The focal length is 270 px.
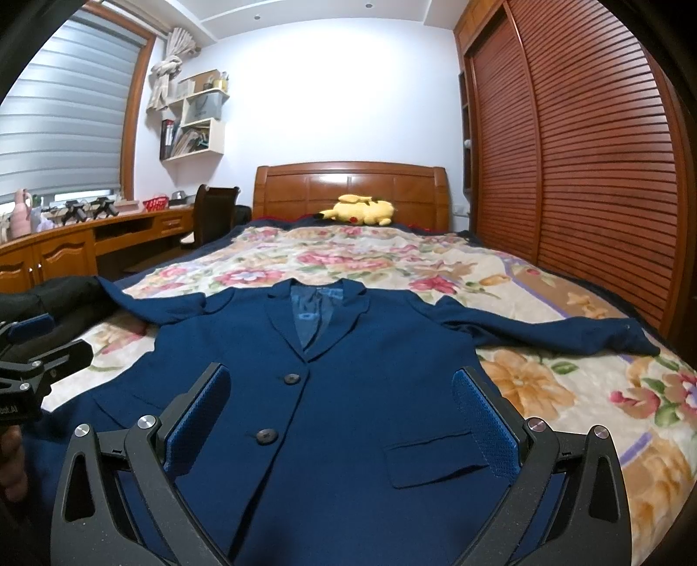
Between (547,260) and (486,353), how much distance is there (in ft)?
2.446

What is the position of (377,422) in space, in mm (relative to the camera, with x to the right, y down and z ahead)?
(34, 123, 223)

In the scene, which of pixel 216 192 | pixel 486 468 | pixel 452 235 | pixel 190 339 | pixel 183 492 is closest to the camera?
pixel 183 492

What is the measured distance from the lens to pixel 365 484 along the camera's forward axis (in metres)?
0.154

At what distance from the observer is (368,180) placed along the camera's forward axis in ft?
5.942

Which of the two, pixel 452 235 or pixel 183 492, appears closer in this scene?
pixel 183 492

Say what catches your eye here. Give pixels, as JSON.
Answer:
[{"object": "bedspread", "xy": [349, 257]}]

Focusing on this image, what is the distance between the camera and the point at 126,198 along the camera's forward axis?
4.640 feet

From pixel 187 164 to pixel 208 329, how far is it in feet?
7.404

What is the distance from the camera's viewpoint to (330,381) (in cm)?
28.8

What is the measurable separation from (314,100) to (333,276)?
1.755 m

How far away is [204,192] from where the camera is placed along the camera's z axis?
1.183 metres

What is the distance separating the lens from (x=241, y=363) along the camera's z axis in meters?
0.314

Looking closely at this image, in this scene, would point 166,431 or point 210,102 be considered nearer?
point 166,431

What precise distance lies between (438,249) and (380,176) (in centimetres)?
92.4

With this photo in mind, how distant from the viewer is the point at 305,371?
0.305m

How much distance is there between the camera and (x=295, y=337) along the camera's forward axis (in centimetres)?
39.7

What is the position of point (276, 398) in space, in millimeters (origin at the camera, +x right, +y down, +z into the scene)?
(-65, 112, 252)
